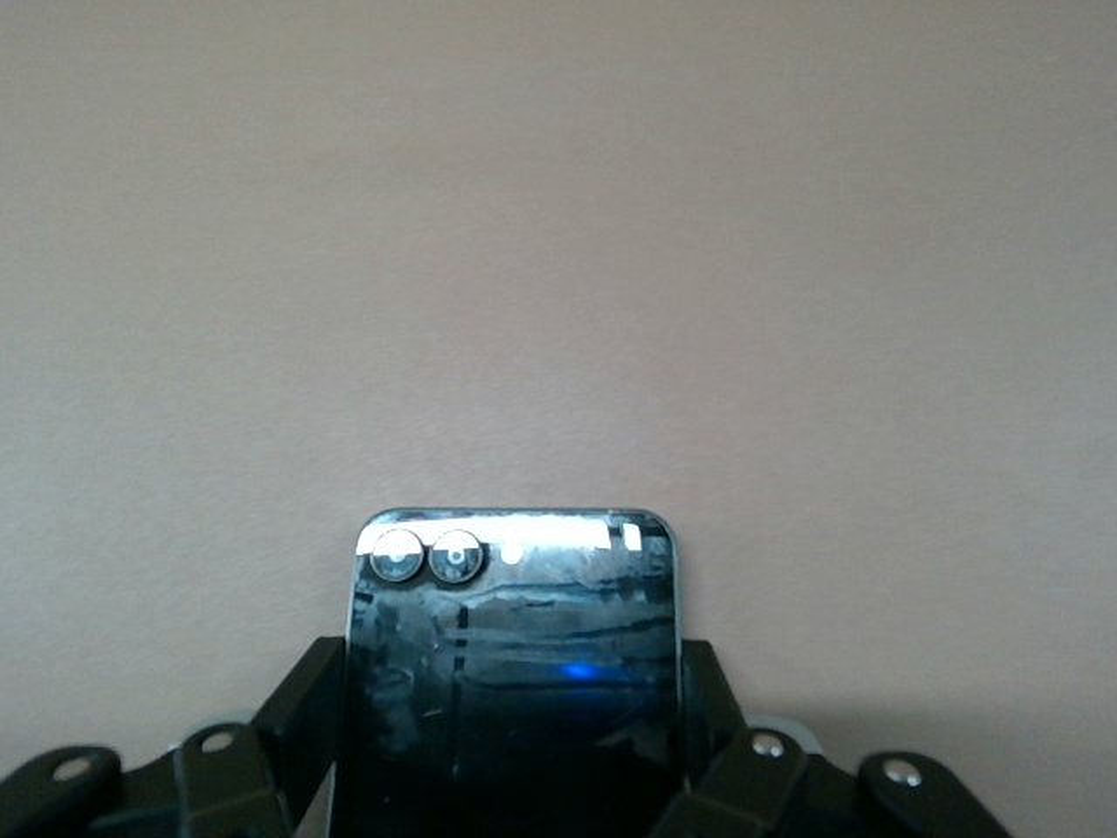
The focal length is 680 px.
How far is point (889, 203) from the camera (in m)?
0.18
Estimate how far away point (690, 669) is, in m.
0.14
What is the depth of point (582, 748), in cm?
13.7
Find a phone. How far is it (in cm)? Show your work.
Pixel: (513, 702)
Opposite edges: (346, 673), (679, 673)
Size in the image = 679 − 346 = 333 px
Physical size ≈ 7.0 cm
Depth = focal length × physical size / size in the image = 680 × 7.0 / 333 = 14.3 cm
